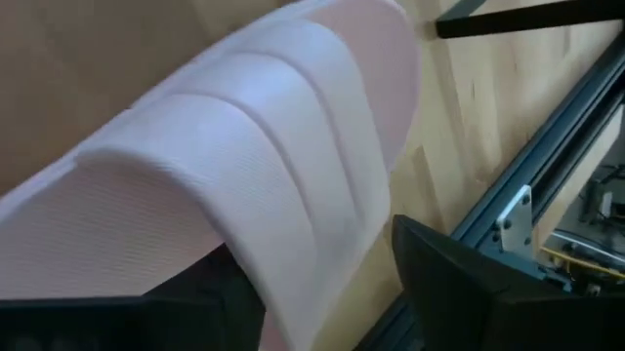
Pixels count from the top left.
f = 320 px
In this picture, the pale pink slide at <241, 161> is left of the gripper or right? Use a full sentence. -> In the photo, the pale pink slide at <241, 161> is found to the left of the gripper.
